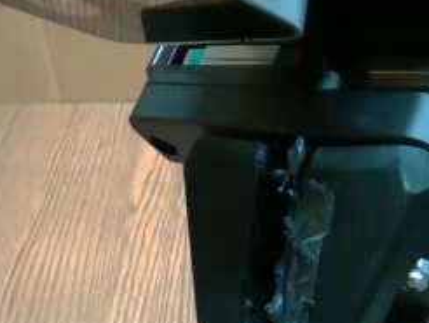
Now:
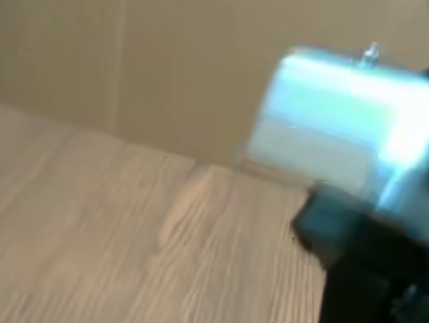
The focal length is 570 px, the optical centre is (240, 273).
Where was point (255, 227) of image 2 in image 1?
hidden
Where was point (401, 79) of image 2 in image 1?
moved
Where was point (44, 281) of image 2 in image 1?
[24, 275]
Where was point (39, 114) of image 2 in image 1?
out of view
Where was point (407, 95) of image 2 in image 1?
moved
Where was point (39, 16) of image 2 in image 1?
out of view
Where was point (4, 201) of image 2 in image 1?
out of view
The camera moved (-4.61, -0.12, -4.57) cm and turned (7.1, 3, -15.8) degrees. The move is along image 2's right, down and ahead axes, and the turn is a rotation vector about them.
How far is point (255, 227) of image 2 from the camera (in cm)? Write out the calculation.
In image 1: hidden, so can't triangulate
Estimated depth ≈ 85.4 cm
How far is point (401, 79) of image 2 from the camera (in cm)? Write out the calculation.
In image 1: it moved, so can't triangulate
Estimated depth ≈ 10.6 cm
